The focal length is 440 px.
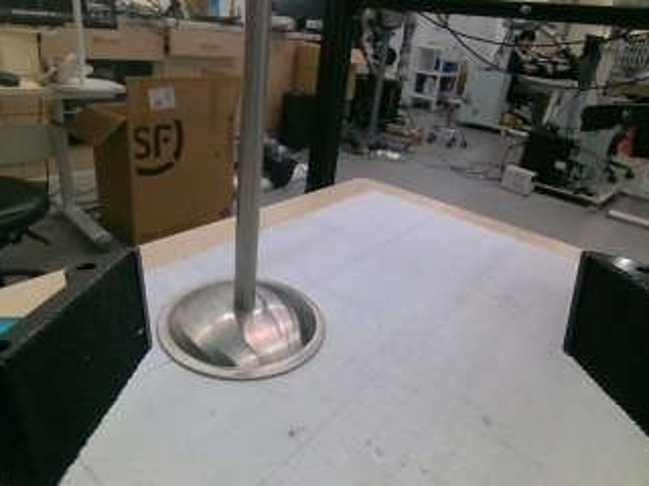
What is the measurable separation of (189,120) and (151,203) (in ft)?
1.223

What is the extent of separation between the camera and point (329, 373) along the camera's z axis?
35.6 centimetres

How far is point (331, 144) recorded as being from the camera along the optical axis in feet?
5.261

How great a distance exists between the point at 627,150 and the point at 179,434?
0.461 m

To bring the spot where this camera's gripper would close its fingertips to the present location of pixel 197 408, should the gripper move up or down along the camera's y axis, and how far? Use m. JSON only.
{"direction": "down", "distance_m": 0.109}

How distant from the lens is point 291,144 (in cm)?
345.8

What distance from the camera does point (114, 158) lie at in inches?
66.75

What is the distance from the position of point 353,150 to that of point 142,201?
2.206m

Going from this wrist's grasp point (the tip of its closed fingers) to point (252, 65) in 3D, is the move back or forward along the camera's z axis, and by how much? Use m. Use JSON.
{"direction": "forward", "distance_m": 0.197}

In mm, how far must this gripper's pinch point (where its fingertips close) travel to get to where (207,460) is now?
219

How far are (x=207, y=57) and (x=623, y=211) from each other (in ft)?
9.824

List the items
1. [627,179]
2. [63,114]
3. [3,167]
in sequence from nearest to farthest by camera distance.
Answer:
1. [63,114]
2. [3,167]
3. [627,179]

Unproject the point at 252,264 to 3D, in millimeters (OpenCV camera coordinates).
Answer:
(-61, 18, 374)

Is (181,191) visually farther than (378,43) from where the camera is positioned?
No

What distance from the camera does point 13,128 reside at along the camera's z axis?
171.4 centimetres

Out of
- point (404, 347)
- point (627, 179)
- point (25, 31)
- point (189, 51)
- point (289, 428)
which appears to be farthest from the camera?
point (627, 179)

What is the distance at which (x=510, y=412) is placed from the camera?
1.121ft

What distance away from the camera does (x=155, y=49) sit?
2.742 m

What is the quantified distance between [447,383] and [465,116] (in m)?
5.399

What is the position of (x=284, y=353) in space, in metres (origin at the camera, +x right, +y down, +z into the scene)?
(-0.033, 0.092, 0.365)

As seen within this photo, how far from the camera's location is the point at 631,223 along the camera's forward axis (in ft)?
9.046

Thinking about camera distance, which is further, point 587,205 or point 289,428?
point 587,205

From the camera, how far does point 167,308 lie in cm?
39.9

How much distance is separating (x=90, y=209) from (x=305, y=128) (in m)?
1.828

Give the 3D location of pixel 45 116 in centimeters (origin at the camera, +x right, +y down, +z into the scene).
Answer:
(-117.4, -53.4, 180.8)

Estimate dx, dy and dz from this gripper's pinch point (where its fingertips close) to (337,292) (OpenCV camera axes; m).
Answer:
(0.007, 0.045, 0.357)

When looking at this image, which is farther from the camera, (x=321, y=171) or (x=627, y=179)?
(x=627, y=179)
